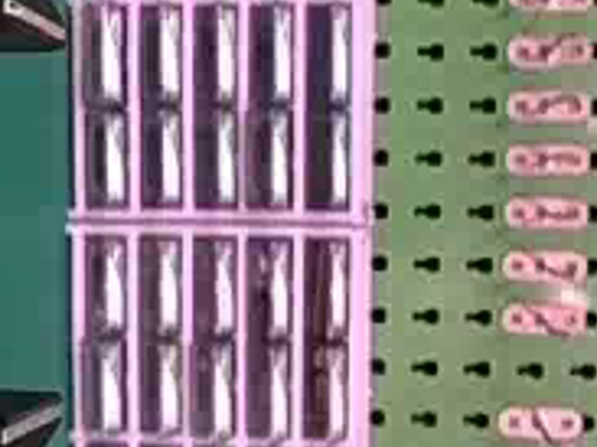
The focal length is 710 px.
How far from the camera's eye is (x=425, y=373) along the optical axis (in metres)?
0.687

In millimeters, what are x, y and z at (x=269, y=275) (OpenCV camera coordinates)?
(-20, 38, 524)

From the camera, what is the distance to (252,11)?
0.523 m

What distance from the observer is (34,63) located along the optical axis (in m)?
0.498

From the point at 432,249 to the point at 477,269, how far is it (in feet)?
0.182

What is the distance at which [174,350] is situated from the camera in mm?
537

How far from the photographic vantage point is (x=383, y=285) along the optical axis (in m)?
0.666

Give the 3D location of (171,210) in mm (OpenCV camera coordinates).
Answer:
(-93, -10, 539)

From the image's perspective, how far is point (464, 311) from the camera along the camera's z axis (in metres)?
0.654

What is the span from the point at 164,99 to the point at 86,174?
0.083 metres

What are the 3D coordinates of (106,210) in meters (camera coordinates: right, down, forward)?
(-0.143, -0.010, 0.546)

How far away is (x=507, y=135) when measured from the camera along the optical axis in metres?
0.641

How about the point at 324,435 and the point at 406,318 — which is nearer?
the point at 324,435

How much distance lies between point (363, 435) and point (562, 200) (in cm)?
28.6

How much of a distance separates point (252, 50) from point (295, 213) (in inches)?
4.87

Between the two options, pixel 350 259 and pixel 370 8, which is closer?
pixel 350 259

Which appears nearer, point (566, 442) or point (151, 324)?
point (151, 324)

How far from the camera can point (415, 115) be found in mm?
653

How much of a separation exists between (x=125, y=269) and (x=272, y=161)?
5.42 inches

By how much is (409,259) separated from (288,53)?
0.241 m

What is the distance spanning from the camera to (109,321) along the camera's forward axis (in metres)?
0.543
